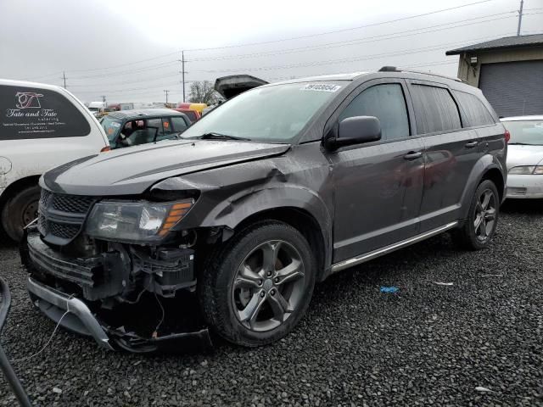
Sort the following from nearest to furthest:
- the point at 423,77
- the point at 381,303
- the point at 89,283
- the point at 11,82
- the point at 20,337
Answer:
the point at 89,283
the point at 20,337
the point at 381,303
the point at 423,77
the point at 11,82

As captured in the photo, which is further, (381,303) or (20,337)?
(381,303)

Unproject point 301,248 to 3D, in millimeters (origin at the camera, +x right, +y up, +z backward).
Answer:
(191, -282, -2717)

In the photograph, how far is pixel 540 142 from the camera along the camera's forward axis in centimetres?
714

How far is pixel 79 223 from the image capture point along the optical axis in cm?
236

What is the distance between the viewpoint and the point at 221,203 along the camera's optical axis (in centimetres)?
231

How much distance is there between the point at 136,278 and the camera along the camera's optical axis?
2.25 metres

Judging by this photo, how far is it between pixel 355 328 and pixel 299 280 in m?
0.53

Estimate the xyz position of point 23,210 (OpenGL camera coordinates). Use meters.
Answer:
(-2.74, -0.08, -4.74)

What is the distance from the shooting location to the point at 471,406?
2.12 meters

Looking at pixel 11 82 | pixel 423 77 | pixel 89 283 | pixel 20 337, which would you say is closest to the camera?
pixel 89 283

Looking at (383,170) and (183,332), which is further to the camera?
(383,170)

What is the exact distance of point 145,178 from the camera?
2270 mm

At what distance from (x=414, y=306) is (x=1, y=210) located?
4.33 metres

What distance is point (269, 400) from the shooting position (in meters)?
2.17

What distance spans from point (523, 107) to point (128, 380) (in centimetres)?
1927

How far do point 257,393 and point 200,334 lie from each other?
1.39ft

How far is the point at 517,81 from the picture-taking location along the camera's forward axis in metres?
17.4

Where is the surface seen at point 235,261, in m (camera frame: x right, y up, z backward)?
(-0.20, -0.32, -2.39)

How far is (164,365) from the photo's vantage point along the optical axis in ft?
8.05

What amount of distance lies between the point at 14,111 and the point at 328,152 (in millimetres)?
3716

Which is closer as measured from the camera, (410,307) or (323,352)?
(323,352)

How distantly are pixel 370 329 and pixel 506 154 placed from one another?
3.10 metres
